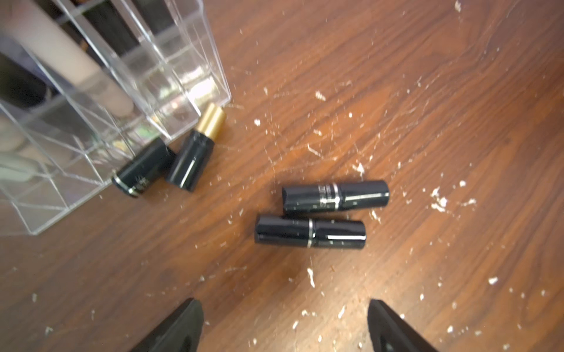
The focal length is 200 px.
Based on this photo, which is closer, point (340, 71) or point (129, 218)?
point (129, 218)

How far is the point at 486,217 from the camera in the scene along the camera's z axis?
0.535 feet

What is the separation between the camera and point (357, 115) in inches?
6.78

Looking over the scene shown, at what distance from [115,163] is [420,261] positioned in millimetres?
244

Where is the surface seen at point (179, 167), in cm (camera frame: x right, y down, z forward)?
(-7.2, -1.5, 14.0)

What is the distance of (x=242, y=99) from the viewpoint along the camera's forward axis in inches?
6.67

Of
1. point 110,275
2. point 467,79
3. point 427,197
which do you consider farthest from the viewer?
point 467,79

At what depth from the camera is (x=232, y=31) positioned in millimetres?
180

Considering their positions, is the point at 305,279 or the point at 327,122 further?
the point at 327,122

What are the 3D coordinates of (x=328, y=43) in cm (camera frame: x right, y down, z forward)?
(4.3, -12.8, 18.3)

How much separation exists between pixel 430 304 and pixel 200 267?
17.5 centimetres

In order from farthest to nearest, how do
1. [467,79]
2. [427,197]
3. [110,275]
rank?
[467,79], [427,197], [110,275]

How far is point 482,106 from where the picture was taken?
0.179m

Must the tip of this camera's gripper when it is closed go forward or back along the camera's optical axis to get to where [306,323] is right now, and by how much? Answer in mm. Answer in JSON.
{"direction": "forward", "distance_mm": 48}

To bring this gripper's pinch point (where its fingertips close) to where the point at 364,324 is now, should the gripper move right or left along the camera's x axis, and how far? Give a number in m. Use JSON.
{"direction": "right", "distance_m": 0.060}

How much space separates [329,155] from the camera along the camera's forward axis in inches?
6.49

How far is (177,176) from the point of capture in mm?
139

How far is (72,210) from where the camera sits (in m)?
0.148

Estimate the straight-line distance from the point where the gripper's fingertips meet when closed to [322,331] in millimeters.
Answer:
71

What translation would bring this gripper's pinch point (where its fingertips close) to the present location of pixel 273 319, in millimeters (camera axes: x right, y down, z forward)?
(-7, 36, 47)

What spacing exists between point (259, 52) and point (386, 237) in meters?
0.183

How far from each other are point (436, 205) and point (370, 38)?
0.503 ft

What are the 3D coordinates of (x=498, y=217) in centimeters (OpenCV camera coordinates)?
(17.9, 2.0, 16.3)

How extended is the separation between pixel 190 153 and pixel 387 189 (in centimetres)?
14.3

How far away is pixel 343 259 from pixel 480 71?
0.688ft

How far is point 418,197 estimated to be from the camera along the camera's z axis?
0.534 ft

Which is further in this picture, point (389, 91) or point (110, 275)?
point (389, 91)
